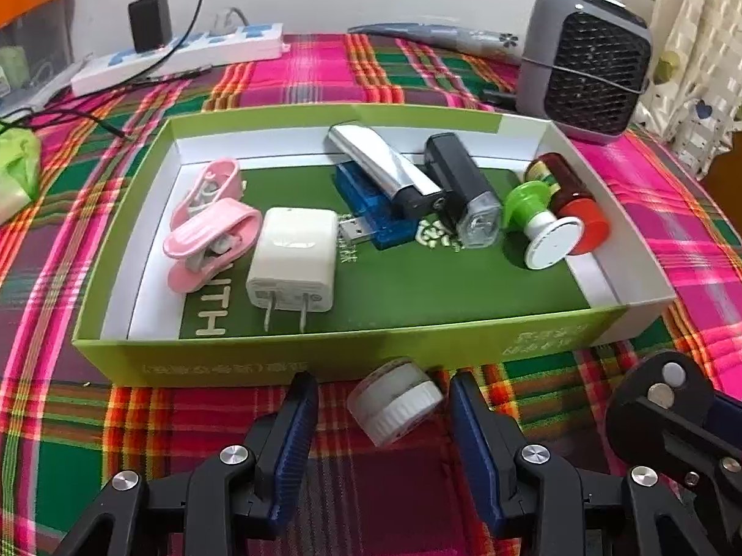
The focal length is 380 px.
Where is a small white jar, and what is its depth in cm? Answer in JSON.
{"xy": [395, 408], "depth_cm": 10.5}
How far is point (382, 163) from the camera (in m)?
0.172
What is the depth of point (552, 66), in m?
0.226
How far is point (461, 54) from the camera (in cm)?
39.9
